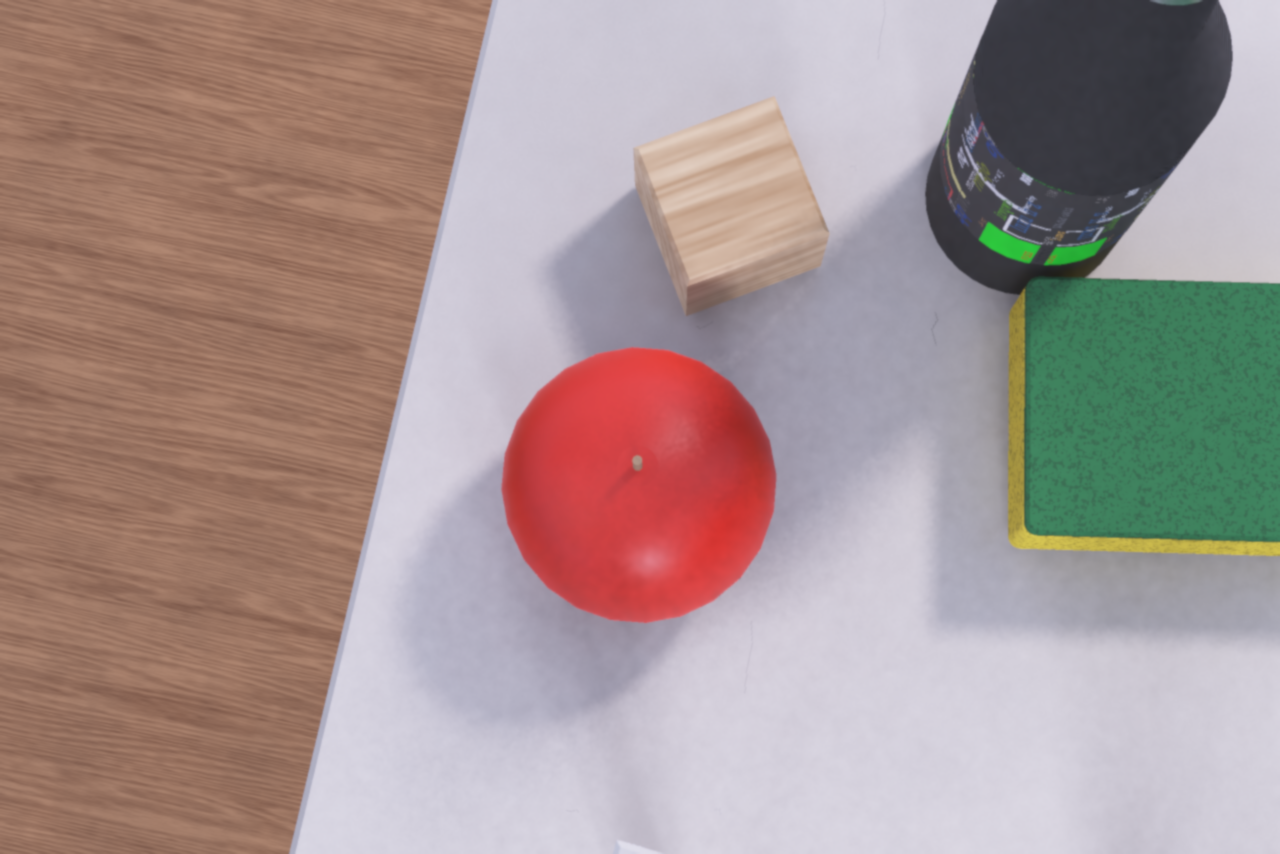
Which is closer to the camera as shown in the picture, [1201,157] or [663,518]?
[663,518]

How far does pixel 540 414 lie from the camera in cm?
65.5

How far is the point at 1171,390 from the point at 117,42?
3.787ft

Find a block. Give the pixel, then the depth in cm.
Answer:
(730, 205), 67.8 cm

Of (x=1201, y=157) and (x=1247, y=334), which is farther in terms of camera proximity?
(x=1201, y=157)

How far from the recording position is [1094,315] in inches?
26.63

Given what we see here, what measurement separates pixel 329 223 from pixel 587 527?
104.5 centimetres

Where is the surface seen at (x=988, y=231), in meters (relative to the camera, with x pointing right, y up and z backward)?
(0.096, 0.054, -0.666)

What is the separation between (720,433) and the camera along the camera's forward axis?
0.647 meters

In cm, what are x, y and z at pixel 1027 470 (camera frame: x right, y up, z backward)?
(10.8, -1.2, -67.0)

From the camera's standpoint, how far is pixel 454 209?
0.723 metres

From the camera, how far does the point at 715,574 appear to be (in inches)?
25.68

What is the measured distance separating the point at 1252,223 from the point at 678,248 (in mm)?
178

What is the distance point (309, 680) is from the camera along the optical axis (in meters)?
1.602

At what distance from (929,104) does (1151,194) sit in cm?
11.6

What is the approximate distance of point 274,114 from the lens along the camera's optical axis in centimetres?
166.6

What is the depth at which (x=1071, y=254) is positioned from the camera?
66.7 cm

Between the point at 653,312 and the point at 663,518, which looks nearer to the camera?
the point at 663,518
